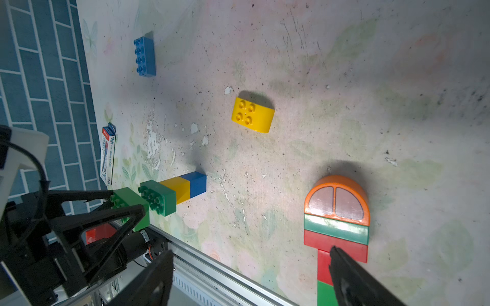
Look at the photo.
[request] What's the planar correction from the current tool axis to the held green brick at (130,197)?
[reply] You'd move 0.155 meters left and 0.056 meters down.
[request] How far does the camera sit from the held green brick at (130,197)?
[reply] Roughly 0.227 meters from the viewpoint.
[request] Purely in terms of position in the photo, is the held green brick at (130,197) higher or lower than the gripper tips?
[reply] The held green brick at (130,197) is higher in the photo.
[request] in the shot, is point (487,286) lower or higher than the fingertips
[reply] Point (487,286) is lower in the shot.
